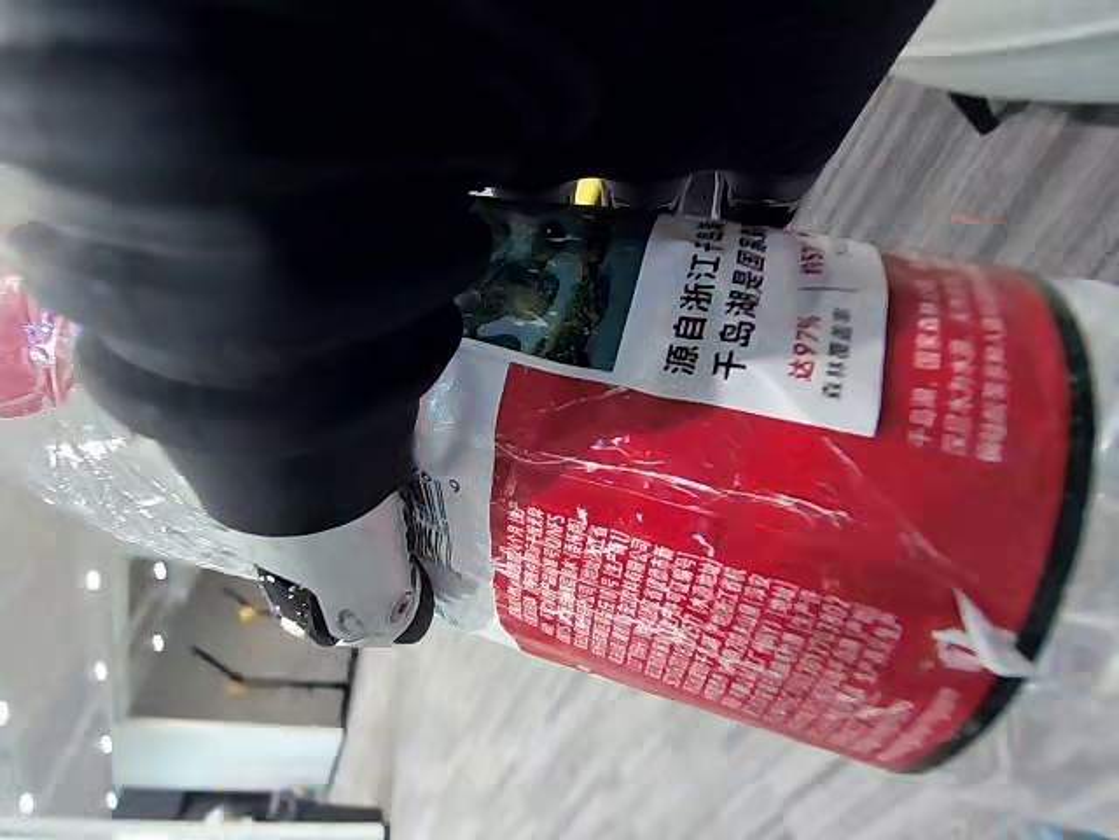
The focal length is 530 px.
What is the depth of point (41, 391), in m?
0.100
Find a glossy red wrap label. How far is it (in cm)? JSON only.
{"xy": [766, 573], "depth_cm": 7.4}
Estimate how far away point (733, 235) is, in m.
0.077
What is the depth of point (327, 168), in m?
0.043
